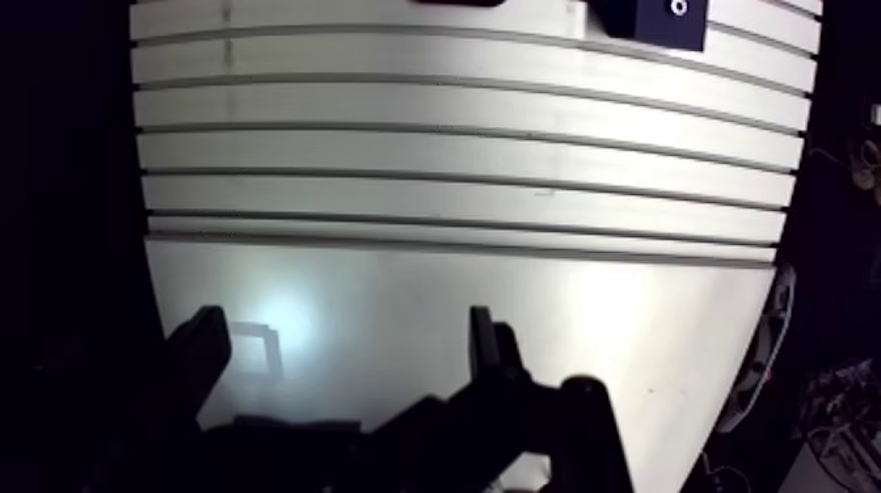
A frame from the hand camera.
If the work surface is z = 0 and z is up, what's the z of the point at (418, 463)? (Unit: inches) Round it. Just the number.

17

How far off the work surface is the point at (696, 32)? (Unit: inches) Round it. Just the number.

3

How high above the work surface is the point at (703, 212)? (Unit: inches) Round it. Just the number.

0

